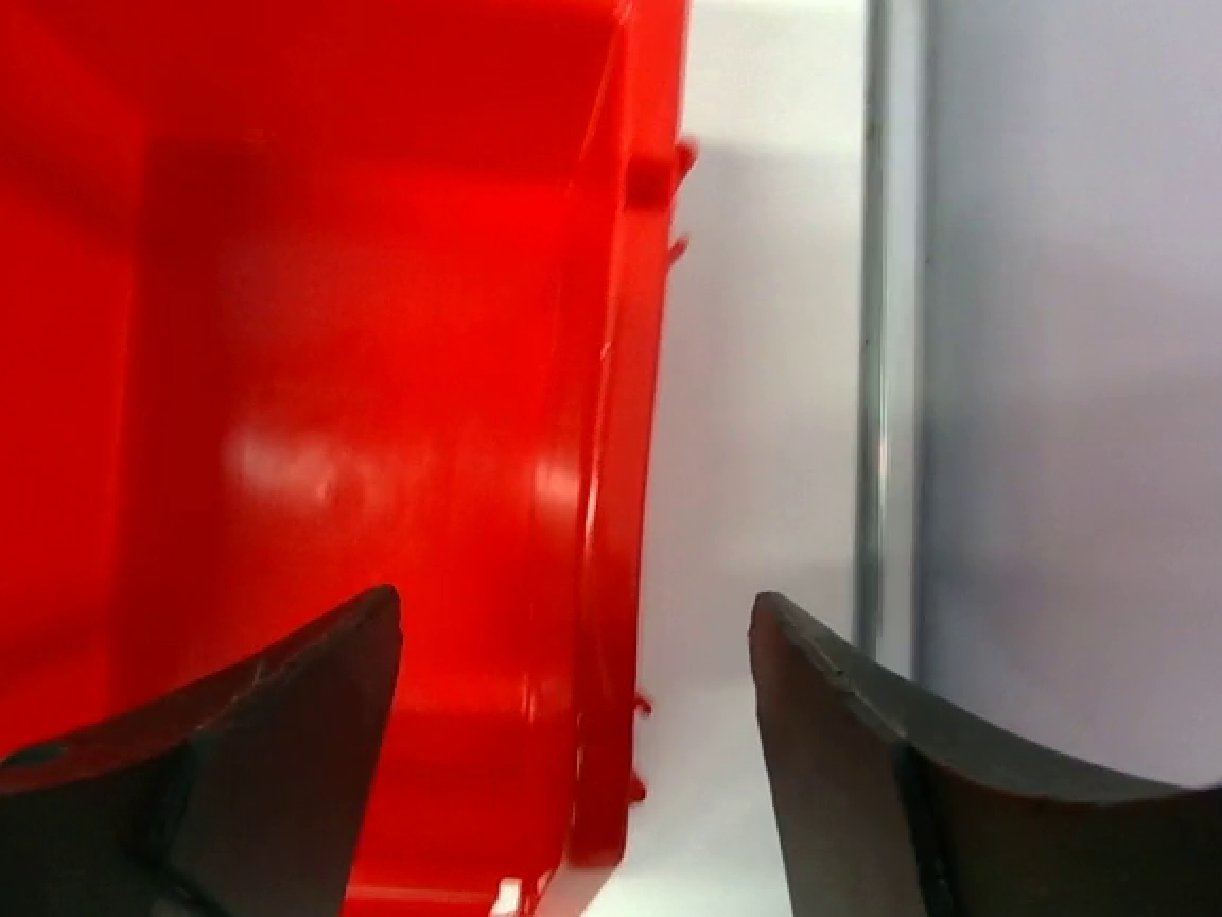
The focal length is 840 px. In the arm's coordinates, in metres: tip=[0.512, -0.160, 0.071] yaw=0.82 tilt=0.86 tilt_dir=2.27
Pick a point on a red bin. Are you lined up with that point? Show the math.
Red bin: pixel (285, 285)
Going straight down, the gripper lands at: (572, 608)
Offset right in the picture ≈ -0.063 m
Offset up in the picture ≈ 0.069 m
Picture right, in the arm's axes = (cos(yaw), sin(yaw)) = (cos(0.82), sin(0.82)) = (0.682, 0.731)
Picture up, in the arm's axes = (-sin(yaw), cos(yaw)) = (-0.731, 0.682)
Move = offset right × picture right + offset up × picture up = -0.063 × (0.682, 0.731) + 0.069 × (-0.731, 0.682) = (-0.093, 0.001) m
Goal = tip + move = (0.512, -0.160) + (-0.093, 0.001) = (0.419, -0.159) m
Distance to move = √((-0.093)² + 0.001²) = 0.093 m
Lined up (within 0.02 m)? 0.093 ≥ 0.02, so no
